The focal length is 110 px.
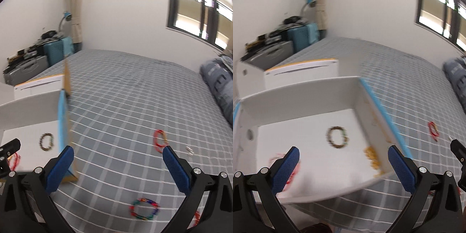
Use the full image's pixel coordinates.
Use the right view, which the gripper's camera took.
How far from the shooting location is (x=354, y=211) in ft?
0.563

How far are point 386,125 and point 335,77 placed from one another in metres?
0.160

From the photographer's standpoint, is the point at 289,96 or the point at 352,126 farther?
the point at 352,126

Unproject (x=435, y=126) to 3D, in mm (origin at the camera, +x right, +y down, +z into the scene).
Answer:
(355, 37, 350)

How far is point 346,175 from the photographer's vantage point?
230mm

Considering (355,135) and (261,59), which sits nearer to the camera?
(355,135)

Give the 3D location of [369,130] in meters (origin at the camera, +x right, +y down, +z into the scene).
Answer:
(0.051, 0.035, 0.279)

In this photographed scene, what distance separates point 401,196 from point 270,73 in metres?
0.633

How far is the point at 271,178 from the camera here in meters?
0.055

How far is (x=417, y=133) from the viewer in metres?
0.324

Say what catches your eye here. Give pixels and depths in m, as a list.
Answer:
- white cardboard box (301, 100): 0.266 m

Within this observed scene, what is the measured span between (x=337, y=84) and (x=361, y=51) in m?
0.755

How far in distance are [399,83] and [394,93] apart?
0.434 feet

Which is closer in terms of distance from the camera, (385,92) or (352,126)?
(352,126)

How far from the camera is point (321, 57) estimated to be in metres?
0.696

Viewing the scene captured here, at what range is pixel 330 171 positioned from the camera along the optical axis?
23.0cm

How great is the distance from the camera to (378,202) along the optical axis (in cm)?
18.4

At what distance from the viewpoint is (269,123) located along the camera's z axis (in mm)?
277
